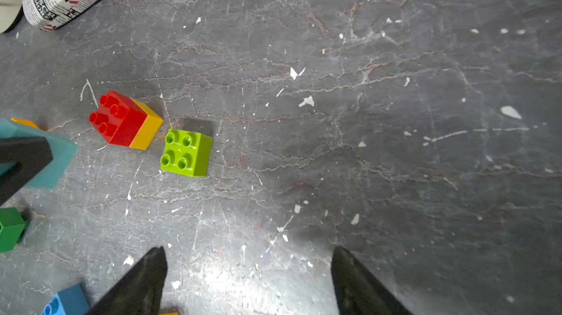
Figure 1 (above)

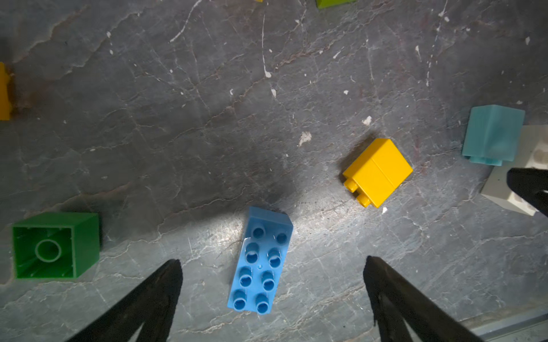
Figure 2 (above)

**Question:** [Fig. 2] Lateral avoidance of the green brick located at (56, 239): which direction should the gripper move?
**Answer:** right

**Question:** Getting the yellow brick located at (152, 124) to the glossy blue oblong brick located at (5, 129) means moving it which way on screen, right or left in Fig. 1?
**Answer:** left

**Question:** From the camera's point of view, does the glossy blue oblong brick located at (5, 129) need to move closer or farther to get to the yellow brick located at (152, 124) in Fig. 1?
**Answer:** farther

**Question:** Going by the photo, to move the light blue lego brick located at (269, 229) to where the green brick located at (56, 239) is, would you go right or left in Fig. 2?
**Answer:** left

